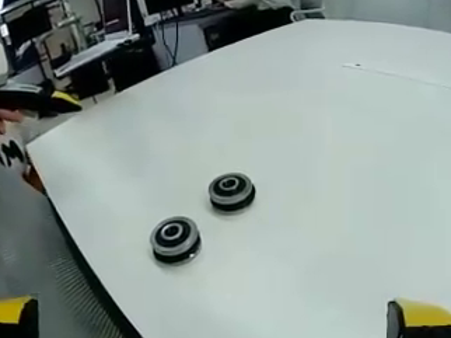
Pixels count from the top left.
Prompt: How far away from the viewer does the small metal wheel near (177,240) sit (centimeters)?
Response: around 24.0 centimeters

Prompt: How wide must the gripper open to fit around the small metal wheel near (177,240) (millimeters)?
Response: around 42 millimeters

